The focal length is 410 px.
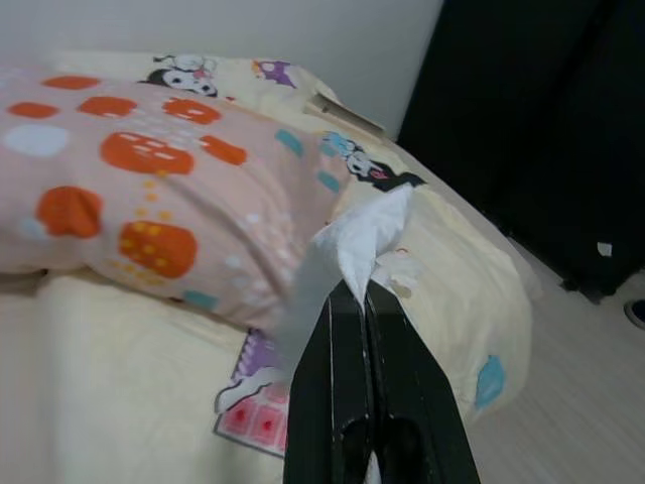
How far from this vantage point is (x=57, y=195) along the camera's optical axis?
1.313 ft

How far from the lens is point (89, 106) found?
1.626 ft

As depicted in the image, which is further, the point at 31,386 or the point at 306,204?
the point at 306,204

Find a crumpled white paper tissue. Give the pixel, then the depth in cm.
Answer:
(354, 239), 11.3 cm

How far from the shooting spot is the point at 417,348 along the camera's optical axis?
3.14 inches

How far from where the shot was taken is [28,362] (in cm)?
41.2

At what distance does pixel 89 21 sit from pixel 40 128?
540 mm

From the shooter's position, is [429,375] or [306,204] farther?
[306,204]

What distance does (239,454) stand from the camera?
381mm

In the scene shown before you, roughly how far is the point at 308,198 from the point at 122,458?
35.1 centimetres

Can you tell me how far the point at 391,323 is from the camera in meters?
0.085

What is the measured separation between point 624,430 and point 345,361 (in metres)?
1.214

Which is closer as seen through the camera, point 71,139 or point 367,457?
point 367,457

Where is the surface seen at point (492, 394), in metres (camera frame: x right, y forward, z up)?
(0.260, 0.626, -0.242)

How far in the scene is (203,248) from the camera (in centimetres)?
41.6

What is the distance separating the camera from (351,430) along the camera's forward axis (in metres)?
0.066

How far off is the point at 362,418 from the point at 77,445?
1.240ft

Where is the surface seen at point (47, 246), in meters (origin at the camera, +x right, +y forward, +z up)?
(-0.275, 0.411, -0.010)
